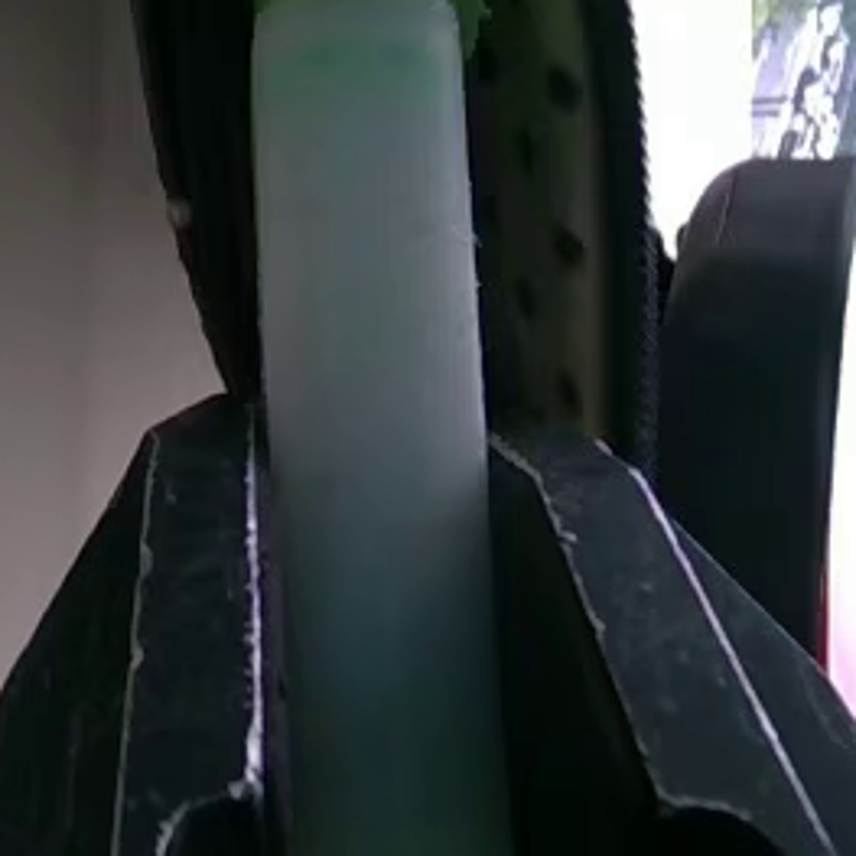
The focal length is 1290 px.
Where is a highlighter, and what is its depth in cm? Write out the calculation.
Location: (369, 597)
Edges: (263, 346), (478, 337)
Apparent span = sqrt((478 - 263)^2 + (346 - 337)^2) = 215 px
True span ≈ 1.4 cm
Distance = focal length * true span / apparent span = 1290 * 1.4 / 215 = 8.4 cm
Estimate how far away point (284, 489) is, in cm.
8.2
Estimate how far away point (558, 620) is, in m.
0.069
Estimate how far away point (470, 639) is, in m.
0.077
